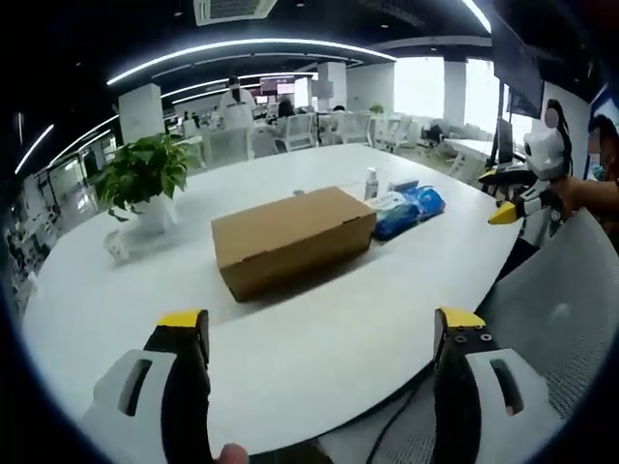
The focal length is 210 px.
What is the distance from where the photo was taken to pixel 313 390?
7.89 inches

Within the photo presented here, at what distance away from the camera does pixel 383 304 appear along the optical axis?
312 mm

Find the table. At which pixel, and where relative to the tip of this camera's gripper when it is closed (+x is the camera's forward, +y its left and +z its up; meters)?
(319, 330), offset (0.155, -0.004, -0.108)

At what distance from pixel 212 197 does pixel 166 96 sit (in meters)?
6.63

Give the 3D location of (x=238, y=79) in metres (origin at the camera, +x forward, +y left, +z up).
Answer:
(2.199, 1.129, 2.039)

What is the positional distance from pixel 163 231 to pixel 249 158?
61.64 inches

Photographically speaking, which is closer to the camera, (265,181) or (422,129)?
(265,181)

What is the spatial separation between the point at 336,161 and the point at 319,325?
0.82 m

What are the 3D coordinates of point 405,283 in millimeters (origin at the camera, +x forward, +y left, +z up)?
(344, -161, -109)

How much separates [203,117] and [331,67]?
436.3cm

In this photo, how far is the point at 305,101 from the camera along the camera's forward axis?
5487mm

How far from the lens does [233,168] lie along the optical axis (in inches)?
38.78

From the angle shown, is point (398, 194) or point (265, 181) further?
point (265, 181)

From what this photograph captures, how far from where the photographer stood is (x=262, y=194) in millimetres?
685

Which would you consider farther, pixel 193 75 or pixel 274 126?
pixel 193 75

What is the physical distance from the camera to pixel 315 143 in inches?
135.42

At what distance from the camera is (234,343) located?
0.838ft

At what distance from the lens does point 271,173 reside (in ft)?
2.84
